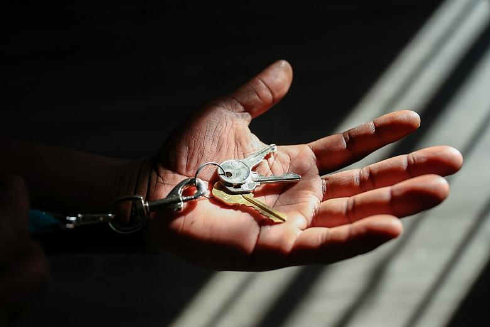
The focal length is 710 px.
Measured from the camera, the gold key located at x=247, y=202 is 413 mm away.
The silver key located at x=249, y=177 and the keychain located at x=222, y=191 sit about 18 mm from each other.
The estimated depth of the silver key located at x=249, y=177 from the camera is 423 mm.
The camera is separated from the keychain located at x=222, y=191 by 419 mm.
